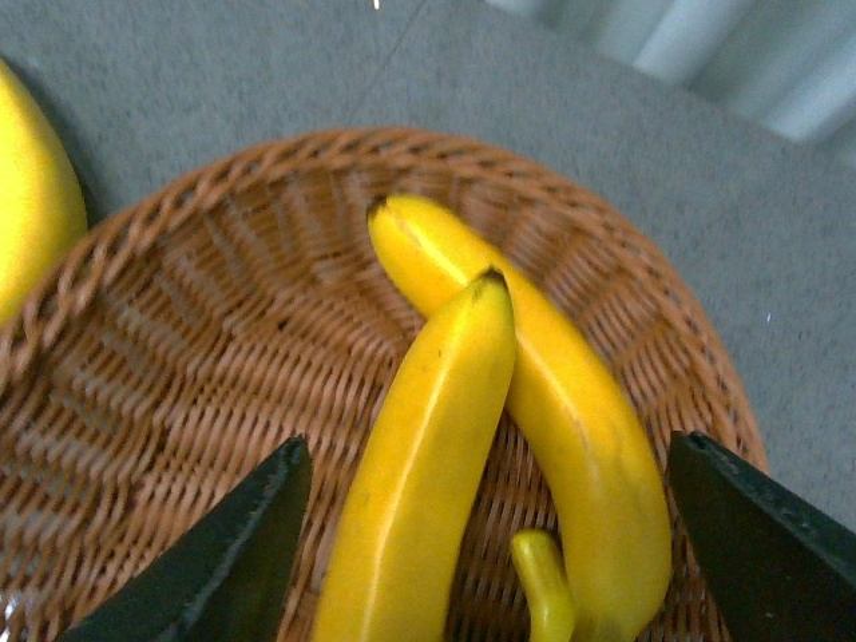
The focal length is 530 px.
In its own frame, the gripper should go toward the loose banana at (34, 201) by 16.2 centimeters left and 1.0 centimeters up.
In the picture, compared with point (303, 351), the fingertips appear lower.
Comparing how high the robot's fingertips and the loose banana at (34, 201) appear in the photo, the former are lower.
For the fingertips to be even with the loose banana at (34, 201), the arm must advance 12.6 centimeters.
